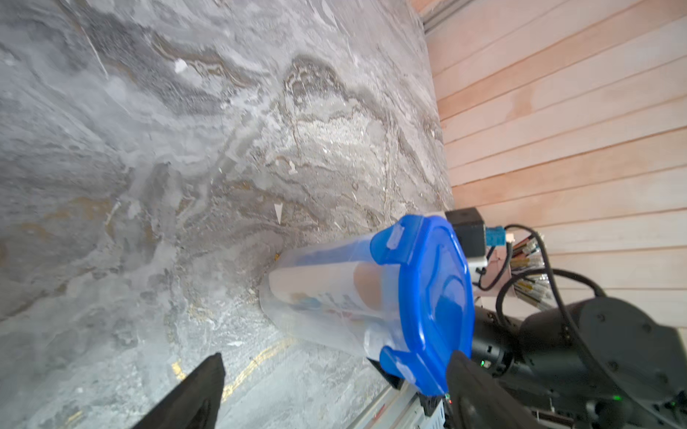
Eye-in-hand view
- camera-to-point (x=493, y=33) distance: 65.1 centimetres
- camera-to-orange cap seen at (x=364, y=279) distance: 14.1 centimetres
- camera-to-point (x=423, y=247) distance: 13.3 centimetres
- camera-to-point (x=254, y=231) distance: 21.5 centimetres
